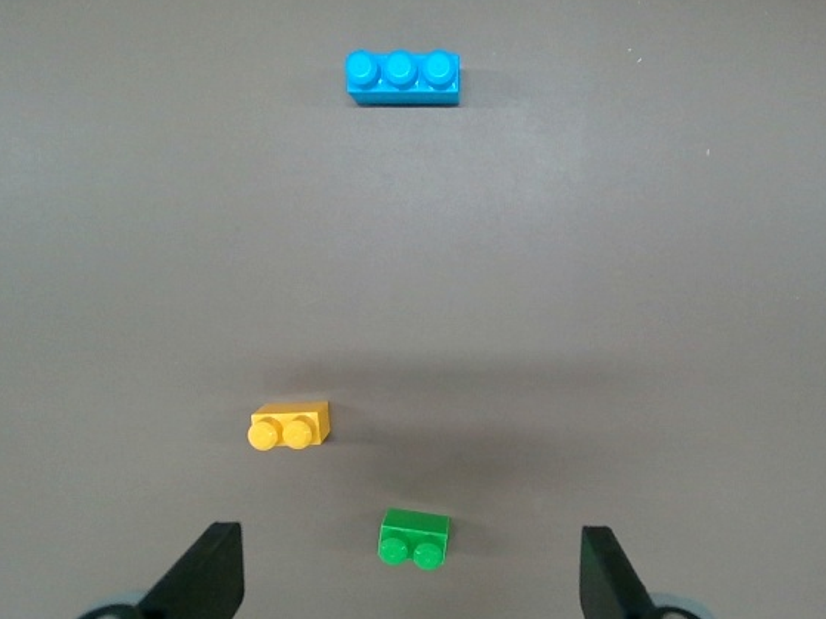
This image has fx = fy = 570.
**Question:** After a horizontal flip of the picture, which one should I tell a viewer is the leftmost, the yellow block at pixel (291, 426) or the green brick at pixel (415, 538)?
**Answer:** the green brick

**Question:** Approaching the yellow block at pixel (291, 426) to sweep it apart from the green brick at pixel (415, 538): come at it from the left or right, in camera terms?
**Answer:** right

